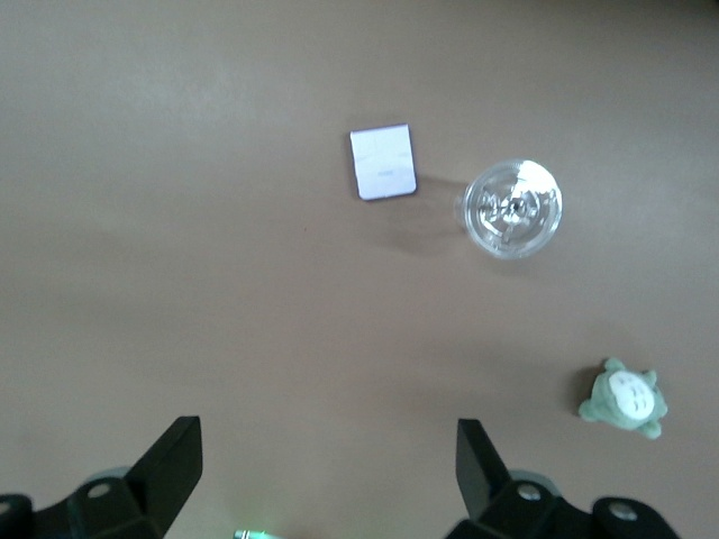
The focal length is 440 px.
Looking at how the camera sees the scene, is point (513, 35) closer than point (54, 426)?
Yes

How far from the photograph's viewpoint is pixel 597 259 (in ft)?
1.938

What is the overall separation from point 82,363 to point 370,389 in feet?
1.332

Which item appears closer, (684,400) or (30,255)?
(30,255)

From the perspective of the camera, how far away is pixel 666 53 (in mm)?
550

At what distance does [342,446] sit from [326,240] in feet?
0.981

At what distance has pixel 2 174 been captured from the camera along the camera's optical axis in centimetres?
56.2

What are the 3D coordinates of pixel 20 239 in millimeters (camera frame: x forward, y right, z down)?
(576, -457, -42)

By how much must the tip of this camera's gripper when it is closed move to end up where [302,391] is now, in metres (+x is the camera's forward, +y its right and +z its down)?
(0.452, -0.074, 0.110)

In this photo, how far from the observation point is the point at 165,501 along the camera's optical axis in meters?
0.123

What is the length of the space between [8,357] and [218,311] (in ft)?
1.000

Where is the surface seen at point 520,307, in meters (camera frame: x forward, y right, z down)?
(0.600, 0.219, 0.050)

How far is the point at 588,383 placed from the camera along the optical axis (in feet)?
2.027

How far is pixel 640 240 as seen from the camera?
1.926 feet

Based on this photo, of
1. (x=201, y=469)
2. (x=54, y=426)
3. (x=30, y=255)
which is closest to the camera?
(x=201, y=469)

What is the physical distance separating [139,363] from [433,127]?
51.4 centimetres

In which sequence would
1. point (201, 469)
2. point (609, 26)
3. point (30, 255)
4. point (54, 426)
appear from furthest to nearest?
point (54, 426) → point (30, 255) → point (609, 26) → point (201, 469)

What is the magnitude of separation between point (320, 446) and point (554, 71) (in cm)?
60.0

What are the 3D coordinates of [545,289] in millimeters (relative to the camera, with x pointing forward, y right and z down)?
(596, 252, 25)

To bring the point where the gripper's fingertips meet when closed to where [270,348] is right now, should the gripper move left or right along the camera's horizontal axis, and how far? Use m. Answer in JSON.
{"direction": "left", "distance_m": 0.117}

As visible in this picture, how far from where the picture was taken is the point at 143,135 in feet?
1.829

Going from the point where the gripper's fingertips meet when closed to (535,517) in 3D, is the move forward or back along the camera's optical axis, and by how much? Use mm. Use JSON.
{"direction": "back", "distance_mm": 68}

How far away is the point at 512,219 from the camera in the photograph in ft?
1.438

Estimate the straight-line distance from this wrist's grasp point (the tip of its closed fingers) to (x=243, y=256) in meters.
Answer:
0.453

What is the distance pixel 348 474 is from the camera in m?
0.636

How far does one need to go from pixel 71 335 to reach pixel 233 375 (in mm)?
230

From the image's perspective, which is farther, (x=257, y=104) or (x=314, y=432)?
(x=314, y=432)
